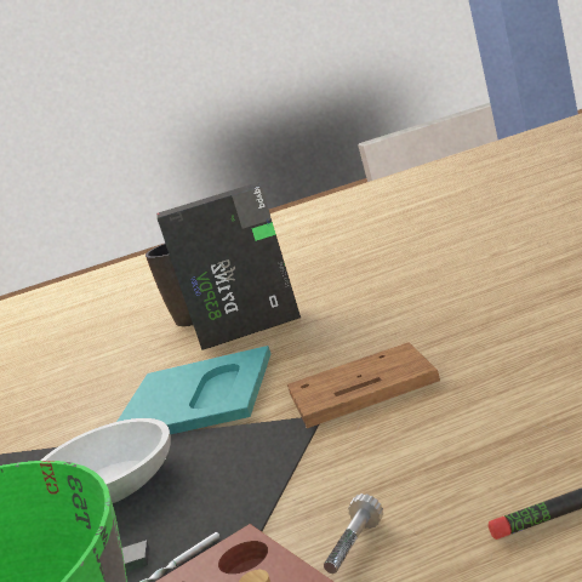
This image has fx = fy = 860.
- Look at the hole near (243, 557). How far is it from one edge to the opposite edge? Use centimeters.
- 3 cm
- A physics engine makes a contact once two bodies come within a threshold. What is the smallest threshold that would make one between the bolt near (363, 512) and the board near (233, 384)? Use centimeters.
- 19 cm
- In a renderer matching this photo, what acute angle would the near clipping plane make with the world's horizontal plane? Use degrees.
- 74 degrees
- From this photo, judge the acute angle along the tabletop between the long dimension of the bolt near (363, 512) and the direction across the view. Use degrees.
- 62 degrees
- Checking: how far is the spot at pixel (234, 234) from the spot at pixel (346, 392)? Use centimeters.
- 24 cm
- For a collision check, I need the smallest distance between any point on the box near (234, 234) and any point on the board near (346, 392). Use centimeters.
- 18 cm
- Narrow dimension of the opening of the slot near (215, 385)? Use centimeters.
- 3 cm
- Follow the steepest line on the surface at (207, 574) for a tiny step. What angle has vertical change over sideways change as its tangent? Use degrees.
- 0 degrees
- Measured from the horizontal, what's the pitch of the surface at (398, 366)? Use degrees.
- 0 degrees
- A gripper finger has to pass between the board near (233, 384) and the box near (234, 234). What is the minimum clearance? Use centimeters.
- 6 cm
